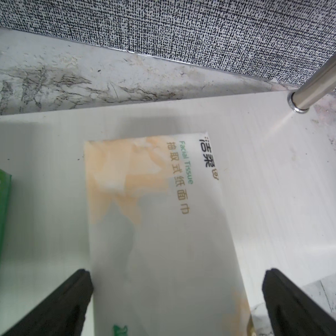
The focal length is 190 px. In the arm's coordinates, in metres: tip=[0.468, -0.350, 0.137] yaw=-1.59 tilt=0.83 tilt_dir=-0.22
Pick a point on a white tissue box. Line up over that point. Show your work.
White tissue box: pixel (161, 233)
Where the gripper would land: (171, 275)
Gap right in the image ≈ -0.005 m
Gap up in the image ≈ 0.020 m
Image right, in the arm's axes = (cos(yaw), sin(yaw)) = (cos(-1.59), sin(-1.59)) = (-0.019, -1.000)
Image up, in the arm's axes = (-sin(yaw), cos(yaw)) = (1.000, -0.019)
Move = gap right * image right + gap up * image up = -0.005 * (-0.019, -1.000) + 0.020 * (1.000, -0.019) = (0.020, 0.005) m
Goal = tip + move = (0.468, -0.350) + (0.020, 0.005) = (0.488, -0.345) m
Length of the move = sqrt(0.020^2 + 0.005^2) = 0.021 m
Lined up before the move (within 0.02 m)? 0.021 >= 0.02, so no
